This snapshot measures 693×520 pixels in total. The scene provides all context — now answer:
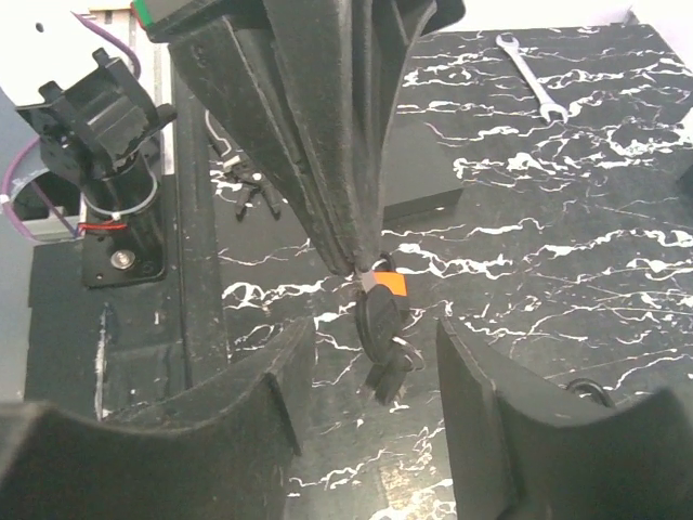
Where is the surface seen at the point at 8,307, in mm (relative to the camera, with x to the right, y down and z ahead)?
(-288, 40, 420)

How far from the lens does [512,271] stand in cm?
46.6

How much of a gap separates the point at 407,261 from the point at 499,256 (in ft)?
0.321

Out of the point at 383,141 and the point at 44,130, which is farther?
the point at 44,130

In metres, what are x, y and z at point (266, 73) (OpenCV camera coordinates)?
(-0.021, -0.050, 0.127)

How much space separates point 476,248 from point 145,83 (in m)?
0.436

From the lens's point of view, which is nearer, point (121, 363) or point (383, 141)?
point (383, 141)

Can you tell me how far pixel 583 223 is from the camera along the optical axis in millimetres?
503

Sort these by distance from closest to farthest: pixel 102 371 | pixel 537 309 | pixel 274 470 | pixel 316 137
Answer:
1. pixel 274 470
2. pixel 316 137
3. pixel 102 371
4. pixel 537 309

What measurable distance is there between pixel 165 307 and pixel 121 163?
5.04 inches

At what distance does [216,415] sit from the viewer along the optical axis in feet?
0.235

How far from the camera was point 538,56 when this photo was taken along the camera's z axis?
65.9cm

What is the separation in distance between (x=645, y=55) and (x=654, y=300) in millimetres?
442

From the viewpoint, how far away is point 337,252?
0.456ft

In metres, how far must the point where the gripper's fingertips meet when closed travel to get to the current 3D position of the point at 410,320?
0.290

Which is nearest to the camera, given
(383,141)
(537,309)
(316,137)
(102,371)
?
(316,137)

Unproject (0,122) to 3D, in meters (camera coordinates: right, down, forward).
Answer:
(-0.369, -0.147, 0.530)

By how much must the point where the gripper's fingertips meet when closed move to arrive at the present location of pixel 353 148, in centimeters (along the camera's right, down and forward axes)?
(-0.7, -5.2, -1.3)

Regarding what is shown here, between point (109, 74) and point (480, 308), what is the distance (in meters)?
0.366

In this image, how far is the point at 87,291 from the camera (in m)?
0.431

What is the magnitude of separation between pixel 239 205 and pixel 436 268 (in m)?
0.208

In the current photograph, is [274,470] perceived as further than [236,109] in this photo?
No

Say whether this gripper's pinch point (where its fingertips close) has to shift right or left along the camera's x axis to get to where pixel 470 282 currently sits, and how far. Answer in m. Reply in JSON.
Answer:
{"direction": "right", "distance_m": 0.113}

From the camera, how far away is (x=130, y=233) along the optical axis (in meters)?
0.458

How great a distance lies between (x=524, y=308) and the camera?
444mm

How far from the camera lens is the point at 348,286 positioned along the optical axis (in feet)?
1.465

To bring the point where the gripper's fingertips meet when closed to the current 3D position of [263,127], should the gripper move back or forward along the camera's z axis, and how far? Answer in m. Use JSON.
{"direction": "back", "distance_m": 0.018}
